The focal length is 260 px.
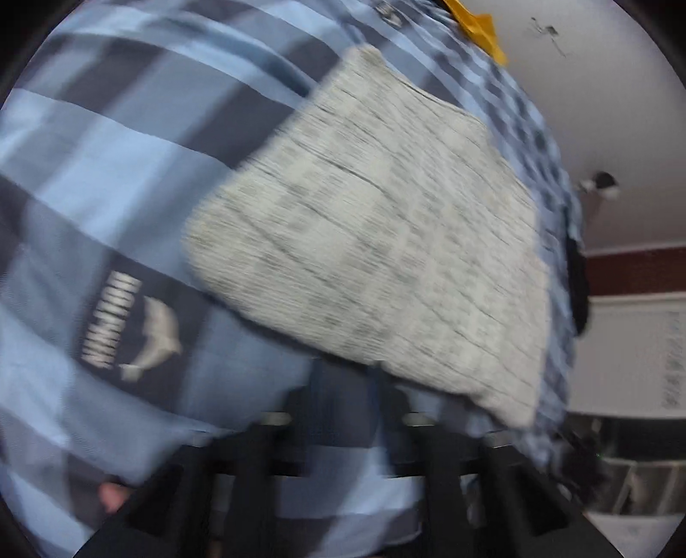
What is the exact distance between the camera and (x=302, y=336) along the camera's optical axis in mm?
162

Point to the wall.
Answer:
(600, 86)

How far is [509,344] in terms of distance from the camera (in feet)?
1.041

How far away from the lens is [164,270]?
12.0cm

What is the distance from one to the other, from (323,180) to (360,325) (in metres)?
0.105

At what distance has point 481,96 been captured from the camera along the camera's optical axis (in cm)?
38.3

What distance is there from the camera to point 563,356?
0.590 m

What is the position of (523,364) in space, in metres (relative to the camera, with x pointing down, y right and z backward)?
(0.113, 0.297, -0.364)

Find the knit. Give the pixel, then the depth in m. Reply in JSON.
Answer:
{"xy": [377, 232], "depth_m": 0.195}

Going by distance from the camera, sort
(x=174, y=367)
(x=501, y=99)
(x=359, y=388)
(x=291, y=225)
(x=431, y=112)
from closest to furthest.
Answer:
(x=174, y=367) < (x=291, y=225) < (x=359, y=388) < (x=431, y=112) < (x=501, y=99)

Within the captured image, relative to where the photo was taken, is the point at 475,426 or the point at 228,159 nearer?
the point at 228,159

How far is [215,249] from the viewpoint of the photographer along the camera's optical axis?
12.9 cm

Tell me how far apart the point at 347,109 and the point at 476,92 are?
0.416 m

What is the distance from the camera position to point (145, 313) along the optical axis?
0.368 ft

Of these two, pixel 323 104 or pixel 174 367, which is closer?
pixel 174 367

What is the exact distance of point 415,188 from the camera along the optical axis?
0.218 metres

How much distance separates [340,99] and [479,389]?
1.069ft

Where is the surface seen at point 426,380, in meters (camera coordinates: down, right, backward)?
(0.072, 0.069, -0.214)

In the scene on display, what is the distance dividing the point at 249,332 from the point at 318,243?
0.233 feet
